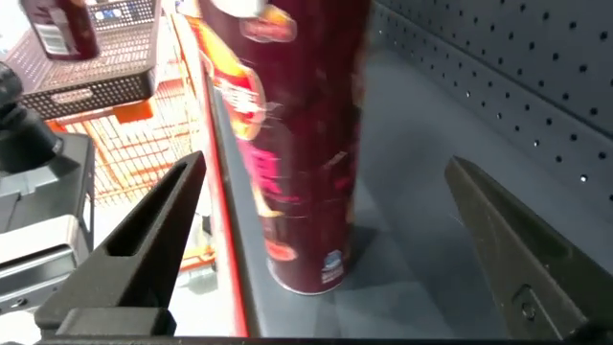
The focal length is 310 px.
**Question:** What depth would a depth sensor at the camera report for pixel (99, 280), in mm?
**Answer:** 70

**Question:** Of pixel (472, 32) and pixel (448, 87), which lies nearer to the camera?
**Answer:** pixel (472, 32)

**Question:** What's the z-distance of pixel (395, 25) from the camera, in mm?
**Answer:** 495

